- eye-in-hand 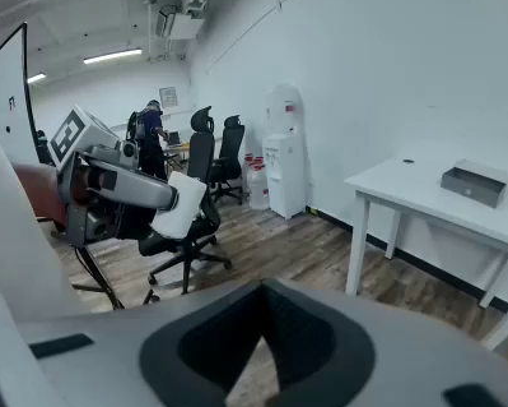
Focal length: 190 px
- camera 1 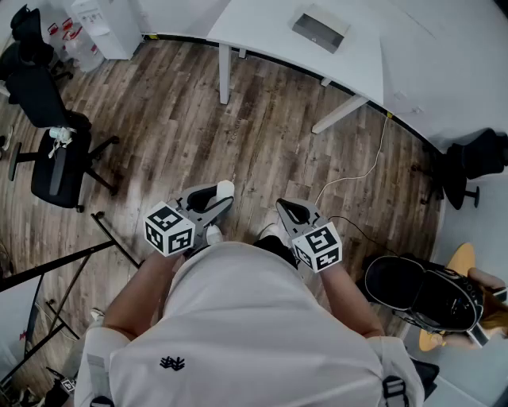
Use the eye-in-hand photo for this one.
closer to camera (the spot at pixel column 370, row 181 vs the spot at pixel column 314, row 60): spot at pixel column 370, row 181
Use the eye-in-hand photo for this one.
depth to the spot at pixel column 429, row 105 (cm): 66.0
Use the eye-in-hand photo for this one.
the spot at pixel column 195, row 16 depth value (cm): 192.9
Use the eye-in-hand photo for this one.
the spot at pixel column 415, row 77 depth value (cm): 65.5
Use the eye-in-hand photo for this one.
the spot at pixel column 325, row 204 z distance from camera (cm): 163.5
